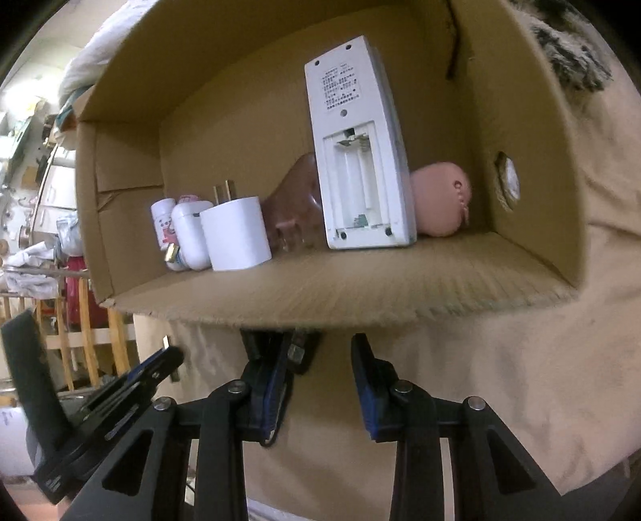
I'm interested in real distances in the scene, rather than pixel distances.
[INFO] distance between the point at (338, 267) and the point at (299, 170): 8 cm.
[INFO] the point at (294, 219) distance to camera: 16 cm.
[INFO] camera depth of the point at (286, 396): 16 cm.
[INFO] depth to the point at (447, 387): 11 cm.
[INFO] the point at (299, 170) distance from viewpoint: 15 cm.
